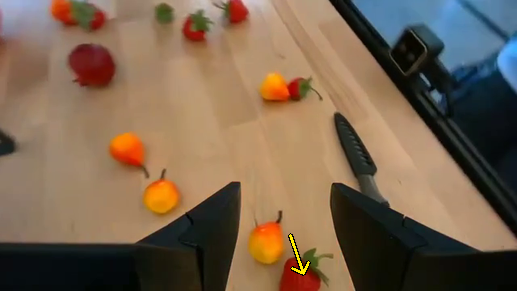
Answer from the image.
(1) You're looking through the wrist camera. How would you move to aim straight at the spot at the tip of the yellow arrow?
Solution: 2.4 cm right; 11.2 cm down.
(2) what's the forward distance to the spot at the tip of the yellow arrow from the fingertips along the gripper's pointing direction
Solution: 6.8 cm.
